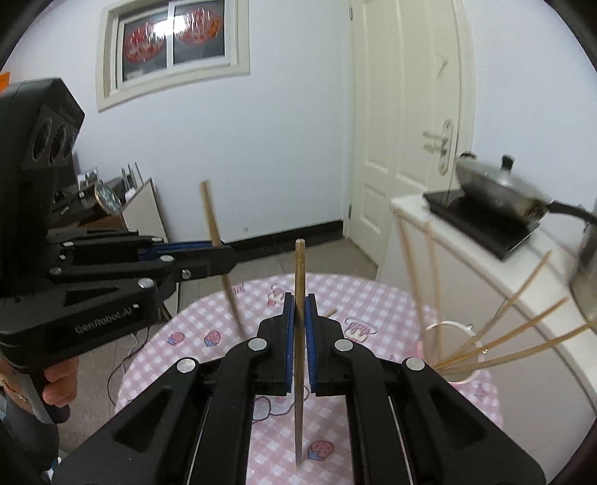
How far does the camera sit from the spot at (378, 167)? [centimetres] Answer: 130.4 centimetres
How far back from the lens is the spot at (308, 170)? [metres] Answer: 1.576 metres
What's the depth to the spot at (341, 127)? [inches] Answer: 57.6 inches
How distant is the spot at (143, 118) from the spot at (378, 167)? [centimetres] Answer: 151.4 centimetres
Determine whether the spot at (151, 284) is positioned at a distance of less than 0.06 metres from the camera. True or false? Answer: false
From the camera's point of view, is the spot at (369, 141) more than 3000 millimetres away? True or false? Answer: false
